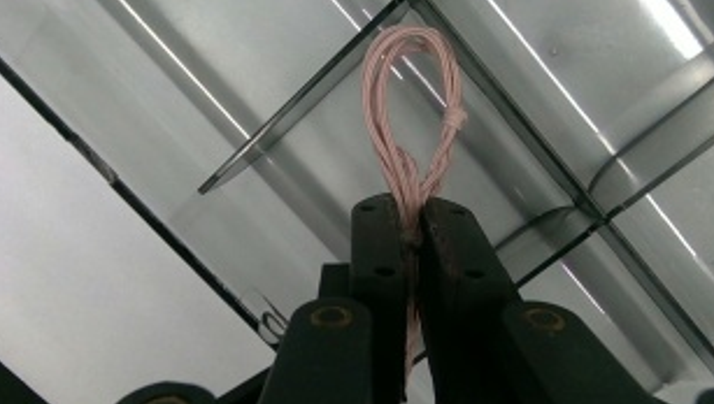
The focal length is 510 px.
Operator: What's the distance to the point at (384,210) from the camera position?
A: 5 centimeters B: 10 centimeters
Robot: B
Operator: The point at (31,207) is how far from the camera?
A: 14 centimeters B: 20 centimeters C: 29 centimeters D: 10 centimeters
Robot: A
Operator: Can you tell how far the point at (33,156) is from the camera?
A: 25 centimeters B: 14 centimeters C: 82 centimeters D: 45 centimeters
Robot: B
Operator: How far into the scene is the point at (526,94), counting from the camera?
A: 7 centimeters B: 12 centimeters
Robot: B
